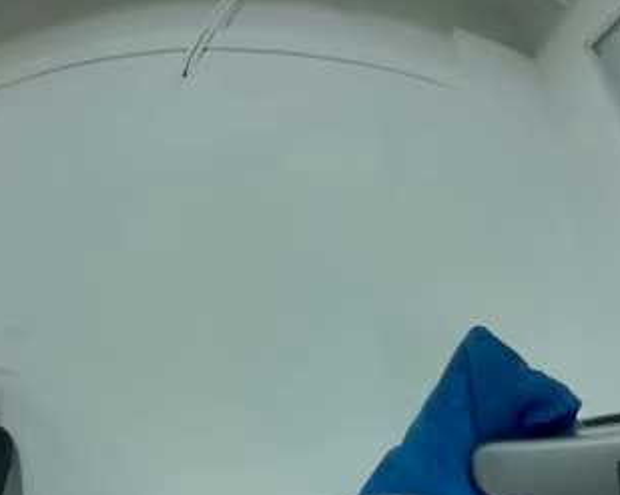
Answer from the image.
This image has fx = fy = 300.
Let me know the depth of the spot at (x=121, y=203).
Estimated at 0.778 m.

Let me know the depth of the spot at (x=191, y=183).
Estimated at 0.799 m.

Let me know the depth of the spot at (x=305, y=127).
Estimated at 0.882 m.

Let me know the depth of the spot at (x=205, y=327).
Estimated at 0.652 m.

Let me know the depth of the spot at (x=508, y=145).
Estimated at 0.921 m.

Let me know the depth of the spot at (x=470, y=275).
Estimated at 0.718 m.

